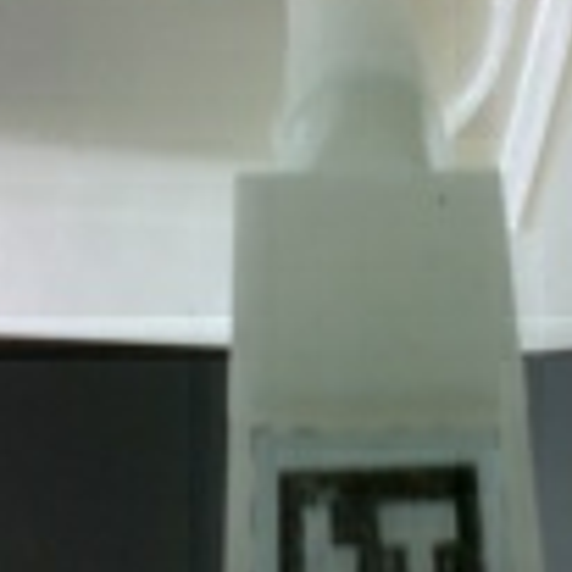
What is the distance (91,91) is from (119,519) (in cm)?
10.5

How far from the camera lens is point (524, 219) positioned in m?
0.145

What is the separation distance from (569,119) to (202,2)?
2.41 inches

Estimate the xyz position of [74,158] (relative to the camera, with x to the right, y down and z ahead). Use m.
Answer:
(-0.032, -0.011, 0.137)

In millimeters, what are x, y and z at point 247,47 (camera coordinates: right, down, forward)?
(-6, -22, 147)

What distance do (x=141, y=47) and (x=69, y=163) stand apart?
1.7 centimetres

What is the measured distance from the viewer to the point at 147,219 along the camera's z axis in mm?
143

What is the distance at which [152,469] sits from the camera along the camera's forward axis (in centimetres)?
22.1

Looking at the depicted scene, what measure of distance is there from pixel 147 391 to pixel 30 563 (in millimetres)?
55

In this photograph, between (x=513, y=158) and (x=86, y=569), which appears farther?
(x=86, y=569)

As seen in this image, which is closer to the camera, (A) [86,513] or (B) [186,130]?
(B) [186,130]

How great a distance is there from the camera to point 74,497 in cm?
22.5

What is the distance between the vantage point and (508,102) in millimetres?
136

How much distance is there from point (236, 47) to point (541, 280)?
0.058 metres

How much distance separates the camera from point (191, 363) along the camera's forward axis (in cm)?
20.4

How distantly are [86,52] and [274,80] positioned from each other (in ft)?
0.099

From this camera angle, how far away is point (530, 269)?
151 millimetres

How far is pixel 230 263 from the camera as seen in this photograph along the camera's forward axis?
14.9 centimetres

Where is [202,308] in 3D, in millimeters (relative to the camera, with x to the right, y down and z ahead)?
(-14, 2, 153)

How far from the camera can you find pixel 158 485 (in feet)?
0.740
